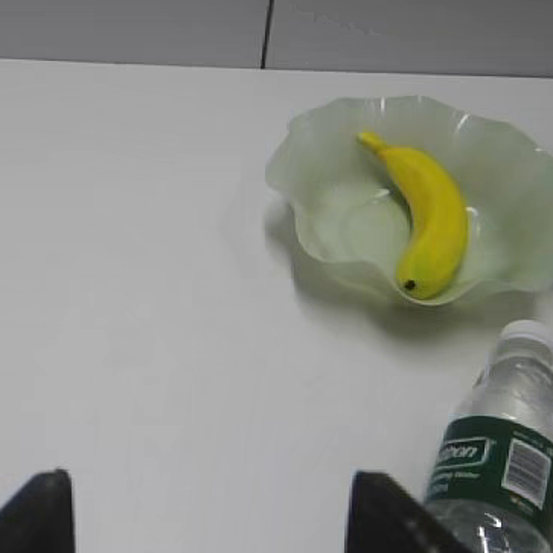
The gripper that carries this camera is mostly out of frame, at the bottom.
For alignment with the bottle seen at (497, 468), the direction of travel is right.
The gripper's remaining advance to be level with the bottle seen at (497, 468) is 20.7 cm.
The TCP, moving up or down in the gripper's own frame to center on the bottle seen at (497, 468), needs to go 11.4 cm down.
